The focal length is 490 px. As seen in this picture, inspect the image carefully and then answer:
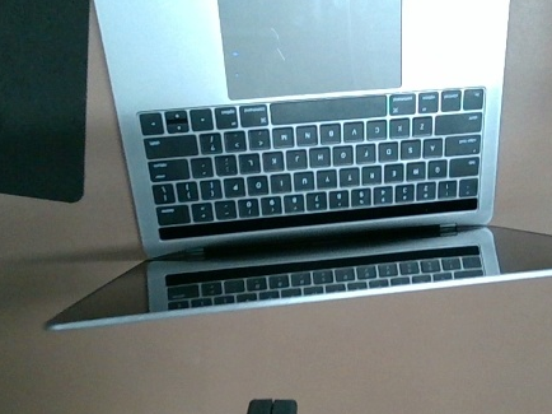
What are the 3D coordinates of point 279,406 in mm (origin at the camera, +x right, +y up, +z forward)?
(1, -62, 149)

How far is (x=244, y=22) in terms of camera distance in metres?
0.367

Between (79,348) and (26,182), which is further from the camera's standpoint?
(79,348)

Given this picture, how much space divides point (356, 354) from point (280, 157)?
20.7 cm

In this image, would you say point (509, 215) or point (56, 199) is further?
point (509, 215)

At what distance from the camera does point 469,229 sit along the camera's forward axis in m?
0.409

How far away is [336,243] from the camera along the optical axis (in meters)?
0.406

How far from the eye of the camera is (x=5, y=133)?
15.18 inches

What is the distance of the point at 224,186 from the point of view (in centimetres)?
40.1

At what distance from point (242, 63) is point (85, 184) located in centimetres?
15.6

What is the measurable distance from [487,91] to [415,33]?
0.076 meters

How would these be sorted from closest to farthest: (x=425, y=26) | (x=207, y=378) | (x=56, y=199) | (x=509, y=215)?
(x=425, y=26), (x=56, y=199), (x=509, y=215), (x=207, y=378)

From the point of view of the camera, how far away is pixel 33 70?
1.226ft

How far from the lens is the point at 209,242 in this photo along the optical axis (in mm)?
415

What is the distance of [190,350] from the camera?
45.1 cm

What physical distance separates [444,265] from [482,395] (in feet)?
0.915

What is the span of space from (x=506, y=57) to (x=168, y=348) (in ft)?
1.247

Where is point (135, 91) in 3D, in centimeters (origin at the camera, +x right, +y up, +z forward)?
(-10.3, 8.5, 37.6)

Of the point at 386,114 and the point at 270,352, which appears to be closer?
the point at 386,114

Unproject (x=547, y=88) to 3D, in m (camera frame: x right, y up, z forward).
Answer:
(0.223, 0.097, 0.398)

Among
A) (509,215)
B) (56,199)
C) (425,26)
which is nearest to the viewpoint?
(425,26)

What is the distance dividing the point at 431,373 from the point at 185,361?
0.243 metres

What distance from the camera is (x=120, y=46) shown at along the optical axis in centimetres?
36.6
